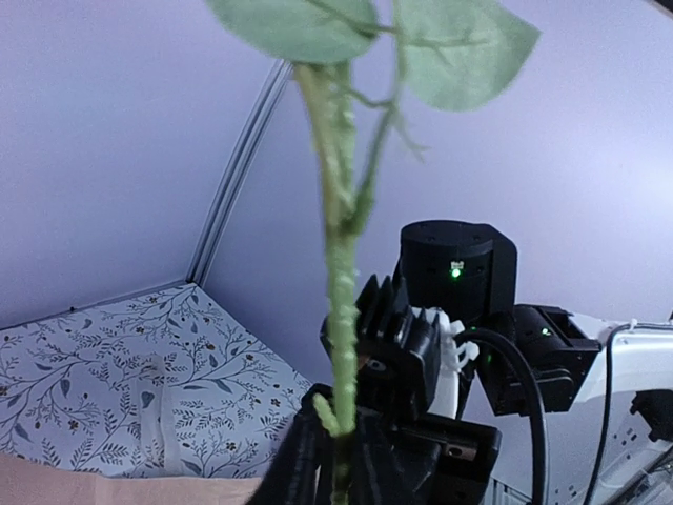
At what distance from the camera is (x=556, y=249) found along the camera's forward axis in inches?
19.16

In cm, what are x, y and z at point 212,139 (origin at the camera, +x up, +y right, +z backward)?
(19.4, -21.6, -59.8)

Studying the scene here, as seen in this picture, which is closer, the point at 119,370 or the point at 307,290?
the point at 119,370

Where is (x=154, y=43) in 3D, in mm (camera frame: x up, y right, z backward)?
(272, -240, -385)

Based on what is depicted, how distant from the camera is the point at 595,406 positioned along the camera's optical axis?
47.6 cm

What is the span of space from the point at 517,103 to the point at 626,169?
20.8 cm

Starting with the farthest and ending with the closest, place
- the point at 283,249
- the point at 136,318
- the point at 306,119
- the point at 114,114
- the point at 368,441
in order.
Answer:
1. the point at 283,249
2. the point at 306,119
3. the point at 136,318
4. the point at 114,114
5. the point at 368,441

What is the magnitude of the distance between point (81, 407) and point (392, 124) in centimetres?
62.9

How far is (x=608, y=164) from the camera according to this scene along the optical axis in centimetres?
43.7

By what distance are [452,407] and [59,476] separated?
406 millimetres

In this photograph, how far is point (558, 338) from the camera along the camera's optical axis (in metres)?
0.206

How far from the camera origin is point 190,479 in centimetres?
30.5

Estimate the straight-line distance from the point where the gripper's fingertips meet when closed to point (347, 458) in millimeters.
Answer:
24

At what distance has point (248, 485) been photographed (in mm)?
316

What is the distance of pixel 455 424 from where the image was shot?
5.65 inches

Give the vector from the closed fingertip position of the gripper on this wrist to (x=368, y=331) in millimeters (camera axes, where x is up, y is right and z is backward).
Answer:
(25, 11, -18)

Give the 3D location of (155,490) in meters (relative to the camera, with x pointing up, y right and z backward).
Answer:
(-0.258, -0.190, -0.288)

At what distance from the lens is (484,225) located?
0.218 metres

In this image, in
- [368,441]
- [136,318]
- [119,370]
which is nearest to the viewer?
[368,441]

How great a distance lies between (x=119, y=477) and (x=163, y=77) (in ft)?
1.712

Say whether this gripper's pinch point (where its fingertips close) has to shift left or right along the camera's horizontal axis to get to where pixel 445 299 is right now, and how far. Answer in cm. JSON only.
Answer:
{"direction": "right", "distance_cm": 6.1}

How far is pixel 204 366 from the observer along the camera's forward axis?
0.540 meters

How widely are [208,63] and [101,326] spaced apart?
0.451m

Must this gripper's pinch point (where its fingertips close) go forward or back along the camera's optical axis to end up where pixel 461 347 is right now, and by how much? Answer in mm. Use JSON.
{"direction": "forward", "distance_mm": 95}

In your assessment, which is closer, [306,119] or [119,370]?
[119,370]

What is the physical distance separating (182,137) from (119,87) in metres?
0.159

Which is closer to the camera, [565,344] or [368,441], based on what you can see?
[368,441]
